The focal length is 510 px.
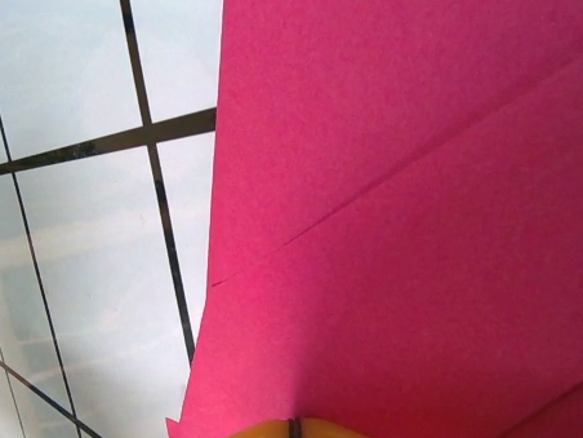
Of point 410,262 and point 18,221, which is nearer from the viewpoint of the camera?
point 410,262

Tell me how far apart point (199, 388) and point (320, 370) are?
42mm

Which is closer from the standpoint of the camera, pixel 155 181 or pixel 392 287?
pixel 392 287

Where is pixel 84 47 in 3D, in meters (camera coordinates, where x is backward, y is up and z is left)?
(-0.121, 0.040, 0.048)

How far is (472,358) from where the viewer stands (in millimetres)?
64

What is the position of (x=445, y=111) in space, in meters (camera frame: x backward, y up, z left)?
(-0.060, 0.012, -0.018)

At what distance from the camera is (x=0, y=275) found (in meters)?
0.226

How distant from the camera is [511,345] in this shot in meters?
0.060

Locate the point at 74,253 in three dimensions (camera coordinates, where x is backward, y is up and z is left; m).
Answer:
(-0.155, -0.011, 0.067)

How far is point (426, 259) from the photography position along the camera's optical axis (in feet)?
0.215

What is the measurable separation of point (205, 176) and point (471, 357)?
2.25 inches

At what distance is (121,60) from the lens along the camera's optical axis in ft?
0.361

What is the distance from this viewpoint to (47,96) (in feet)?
0.469

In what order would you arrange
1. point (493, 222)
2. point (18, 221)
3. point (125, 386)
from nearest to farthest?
point (493, 222), point (125, 386), point (18, 221)

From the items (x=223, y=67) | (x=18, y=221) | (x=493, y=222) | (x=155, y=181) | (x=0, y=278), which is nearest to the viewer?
(x=493, y=222)

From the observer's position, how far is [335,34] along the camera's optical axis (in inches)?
2.71

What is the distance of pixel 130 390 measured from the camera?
0.147m

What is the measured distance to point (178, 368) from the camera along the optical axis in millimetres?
122

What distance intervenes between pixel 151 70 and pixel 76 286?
86 millimetres

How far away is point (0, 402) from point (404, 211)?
12.75 inches

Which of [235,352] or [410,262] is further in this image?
[235,352]

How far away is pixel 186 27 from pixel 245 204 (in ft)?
0.109

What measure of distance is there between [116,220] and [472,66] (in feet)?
0.319
